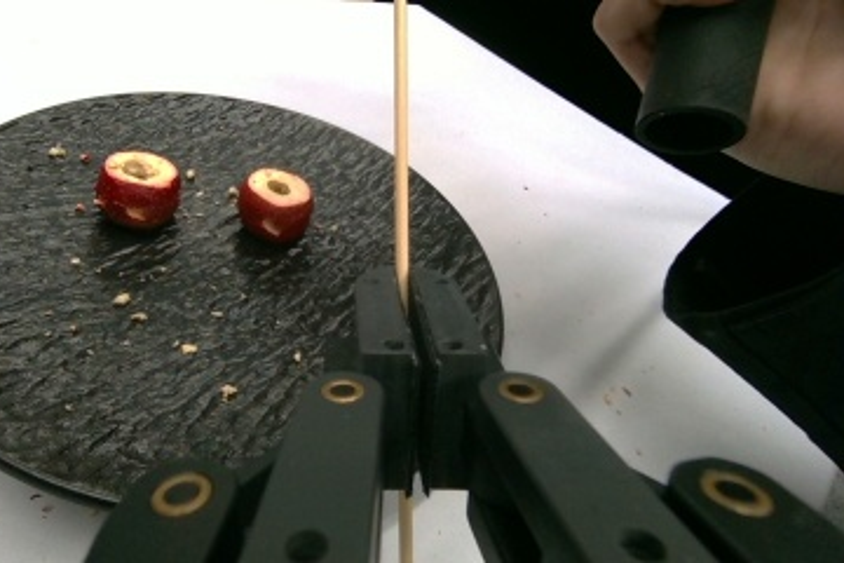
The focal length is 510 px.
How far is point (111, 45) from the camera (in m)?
0.313
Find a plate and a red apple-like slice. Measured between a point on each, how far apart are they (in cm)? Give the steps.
Plate: at (62, 383), depth ≈ 13.8 cm
Red apple-like slice: at (137, 191), depth ≈ 18.2 cm
Gap in the image plane ≈ 6.0 cm
Depth gap = 18.2 - 13.8 = 4.4 cm
Total distance = √(gap in the image plane² + depth gap²) = √(6.0² + 4.4²) = 7.4 cm
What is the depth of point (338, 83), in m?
0.365
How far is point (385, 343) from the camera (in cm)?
8.0
